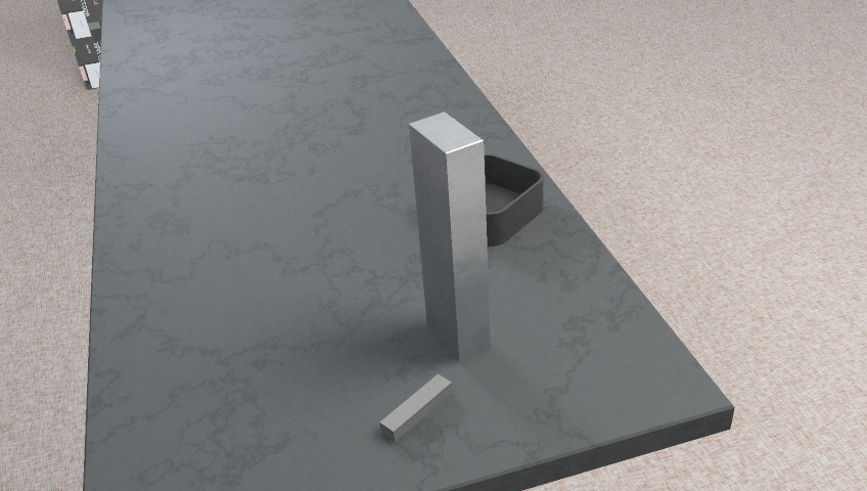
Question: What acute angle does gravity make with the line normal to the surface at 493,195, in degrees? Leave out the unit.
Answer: 0

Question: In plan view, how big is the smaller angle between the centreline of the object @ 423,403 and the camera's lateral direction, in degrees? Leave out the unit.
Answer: 47

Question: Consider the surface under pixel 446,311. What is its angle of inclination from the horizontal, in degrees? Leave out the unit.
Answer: 90

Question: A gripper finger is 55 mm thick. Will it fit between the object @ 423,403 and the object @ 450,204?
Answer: no

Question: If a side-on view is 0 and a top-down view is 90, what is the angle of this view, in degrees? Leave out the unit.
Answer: 36

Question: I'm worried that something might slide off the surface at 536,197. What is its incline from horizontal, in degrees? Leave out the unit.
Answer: 90

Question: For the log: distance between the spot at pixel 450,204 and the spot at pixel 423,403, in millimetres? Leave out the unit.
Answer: 169

